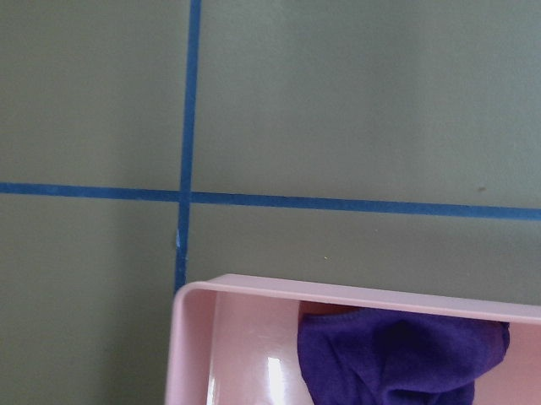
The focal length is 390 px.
the pink tray at pixel x=254, y=337 to the purple cloth at pixel x=406, y=354 straight line (centimetres) = 12.4
the purple cloth at pixel x=406, y=354 camera distance (centimetres) = 30.6
measured depth of the pink tray at pixel x=254, y=337 (centimetres) = 33.7
the spot at pixel x=204, y=375 z distance from camera (centimetres) = 31.9
distance from the spot at pixel x=204, y=375 to the spot at pixel x=480, y=288 (centimetres) = 24.6
lens-to-spot at pixel x=478, y=118 distance (centimetres) = 34.1
